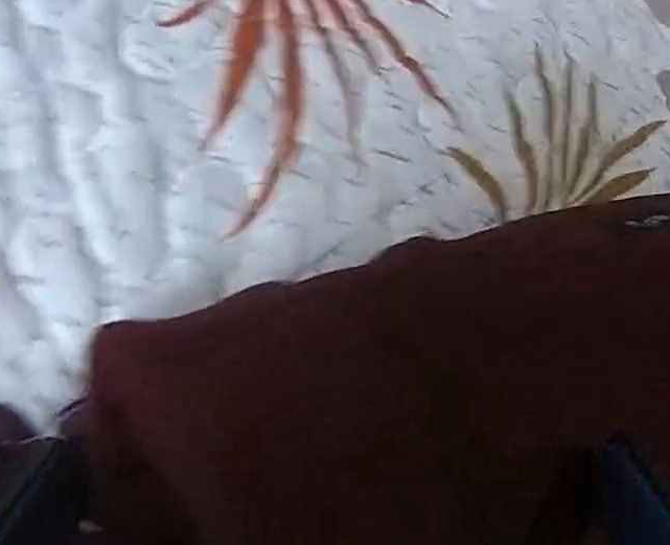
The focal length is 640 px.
Would the surface at (369, 112) be farther from the viewpoint than the surface at (638, 67)? Format: JSON
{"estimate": false}
Compute the norm of the vector from the surface at (73, 512) to the surface at (491, 471). [cm] A rough figure will do. Format: JSON
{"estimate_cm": 8}
the depth at the surface at (1, 183)? [cm] A rough figure will do. Format: JSON
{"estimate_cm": 11}
For my depth test, please say which of the surface at (491, 471) and the surface at (386, 86) is the farther object. Format: JSON
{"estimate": "surface at (386, 86)"}
4.8 cm: is the surface at (314, 391) farther than that from the camera? Format: JSON
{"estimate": true}
